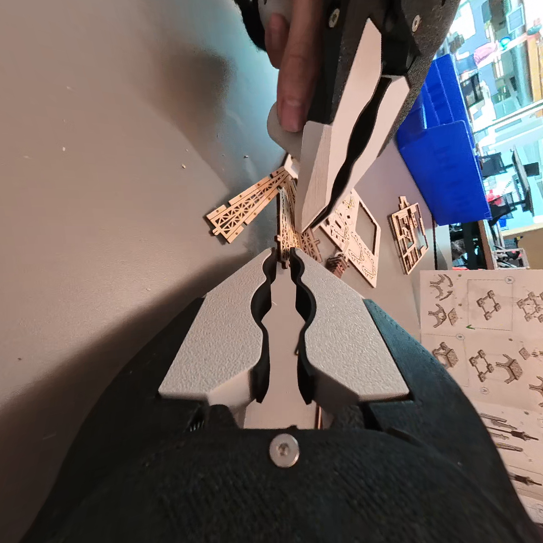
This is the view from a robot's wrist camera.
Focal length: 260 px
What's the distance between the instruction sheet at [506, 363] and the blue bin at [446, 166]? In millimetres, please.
355 mm
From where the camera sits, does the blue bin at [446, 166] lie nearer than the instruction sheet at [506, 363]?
No
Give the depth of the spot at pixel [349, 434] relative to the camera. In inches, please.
2.0 in
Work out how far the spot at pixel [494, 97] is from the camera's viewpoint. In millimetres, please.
4660 mm
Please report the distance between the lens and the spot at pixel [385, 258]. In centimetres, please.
32.0 cm
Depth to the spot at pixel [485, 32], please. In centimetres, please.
425.3 cm
